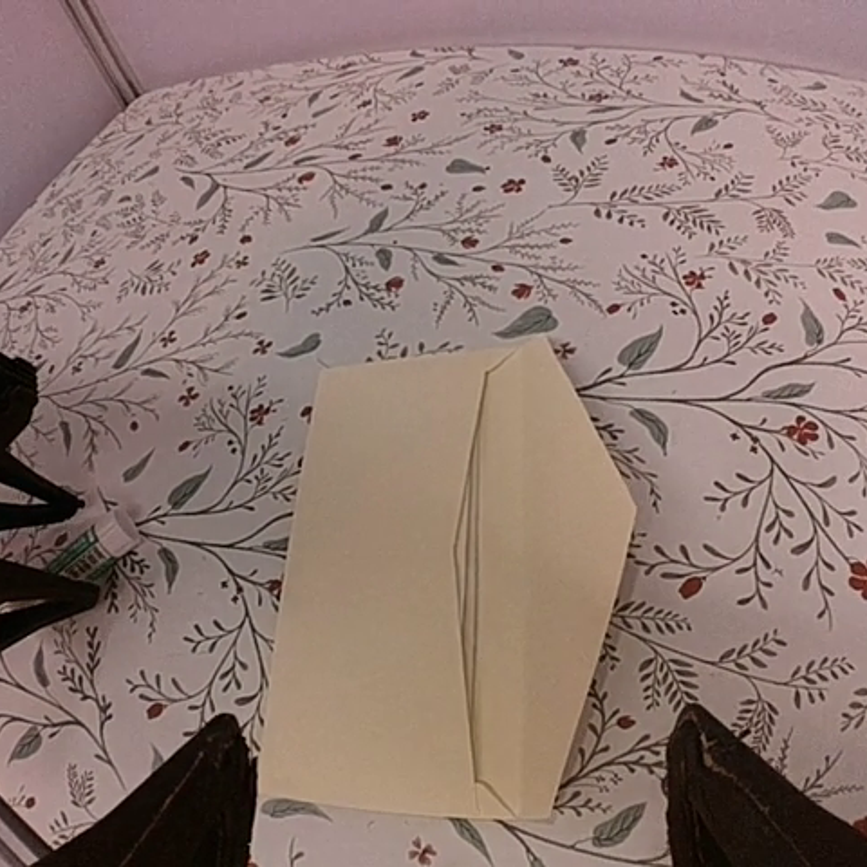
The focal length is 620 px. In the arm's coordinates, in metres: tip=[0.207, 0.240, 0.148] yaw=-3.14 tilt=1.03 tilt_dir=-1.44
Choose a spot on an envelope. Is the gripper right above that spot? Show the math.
Envelope: at (465, 515)
Going straight down, the gripper lands at: (539, 763)
Error right in the picture ≈ -0.026 m
Error up in the picture ≈ 0.109 m
Picture right, in the arm's axes = (cos(yaw), sin(yaw)) = (cos(-3.14), sin(-3.14)) = (-1.000, -0.002)
Picture up, in the arm's axes = (-sin(yaw), cos(yaw)) = (0.002, -1.000)
Move = error right · picture right + error up · picture up = -0.026 · (-1.000, -0.002) + 0.109 · (0.002, -1.000) = (0.026, -0.109) m
Goal = tip + move = (0.207, 0.240) + (0.026, -0.109) = (0.233, 0.131) m
Length of the move = √(0.026² + (-0.109)²) = 0.112 m
Lined up (within 0.02 m)? 0.112 ≥ 0.02, so no
